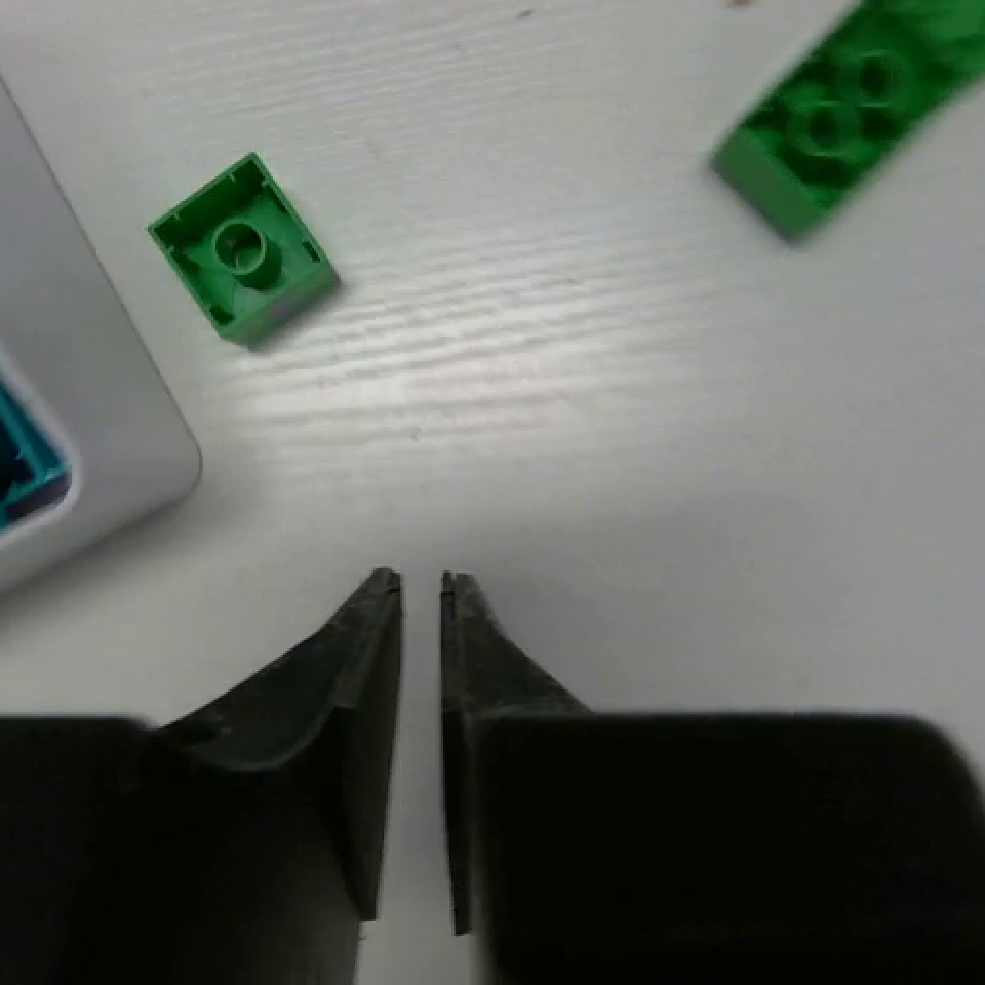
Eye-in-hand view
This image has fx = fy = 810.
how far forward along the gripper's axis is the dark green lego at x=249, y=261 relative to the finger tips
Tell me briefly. Approx. 9.0 cm.
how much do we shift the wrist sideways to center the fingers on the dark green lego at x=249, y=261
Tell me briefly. Close to 4.5 cm to the left.
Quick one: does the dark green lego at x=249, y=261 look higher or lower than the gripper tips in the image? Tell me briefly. In the image, the dark green lego at x=249, y=261 appears higher than the gripper tips.
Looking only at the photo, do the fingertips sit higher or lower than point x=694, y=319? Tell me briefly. The fingertips are lower in the photo.
